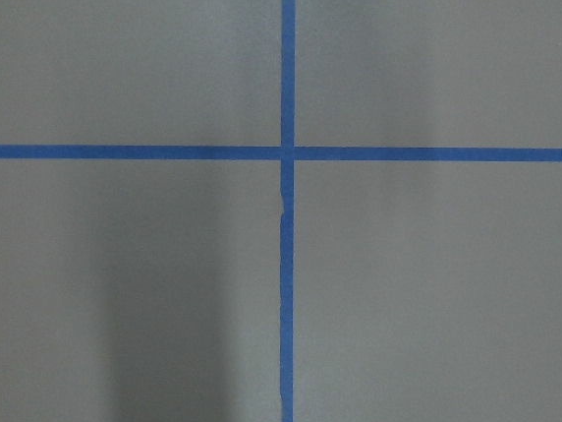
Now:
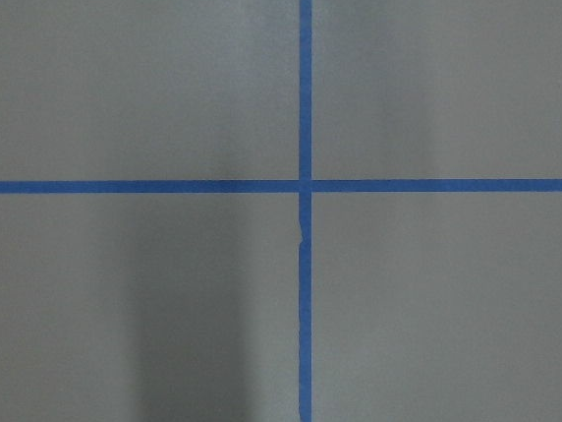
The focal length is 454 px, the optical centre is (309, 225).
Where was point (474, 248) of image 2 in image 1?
[466, 221]
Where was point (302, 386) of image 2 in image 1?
[282, 365]
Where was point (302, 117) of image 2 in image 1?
[284, 78]
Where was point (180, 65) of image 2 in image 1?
[151, 19]
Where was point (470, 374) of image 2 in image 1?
[459, 353]
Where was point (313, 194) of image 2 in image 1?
[296, 162]
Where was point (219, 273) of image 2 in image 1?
[195, 246]
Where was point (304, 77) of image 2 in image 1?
[286, 34]
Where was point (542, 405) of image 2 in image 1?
[533, 385]
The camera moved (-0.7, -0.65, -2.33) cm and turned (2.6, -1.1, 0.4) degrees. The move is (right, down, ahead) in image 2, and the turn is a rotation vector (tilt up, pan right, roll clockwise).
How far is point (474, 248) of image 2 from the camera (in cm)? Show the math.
Same point in image 1: (466, 221)
Lens distortion: small
Corrected for the turn = (466, 221) rotated by (-2.6, 1.1, -0.4) degrees = (476, 241)
Parallax in y = 241 - 248 = -7 px, too small to triangulate
Depth by eye ≈ 36.2 cm
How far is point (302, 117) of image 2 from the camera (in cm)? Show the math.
Same point in image 1: (284, 78)
Lens distortion: small
Corrected for the turn = (284, 78) rotated by (-2.6, 1.1, -0.4) degrees = (292, 101)
Parallax in y = 101 - 117 = -16 px
Pixels from centre = 101 - 225 = -124 px
Depth = (focal length · move down - pixels from centre · move ahead) / parallax = (454 · (-0.65) - (-124) · (-2.33)) / (-16) = (-295.1 - 288.92) / (-16) = -584.02 / (-16) = 36.5 cm
